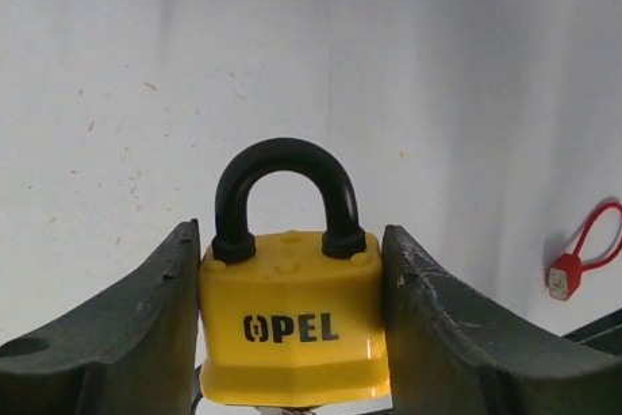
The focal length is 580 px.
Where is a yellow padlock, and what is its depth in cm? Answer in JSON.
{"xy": [291, 283], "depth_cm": 13.0}
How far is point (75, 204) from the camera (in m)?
0.296
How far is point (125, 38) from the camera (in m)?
0.300
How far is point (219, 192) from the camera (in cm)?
13.5
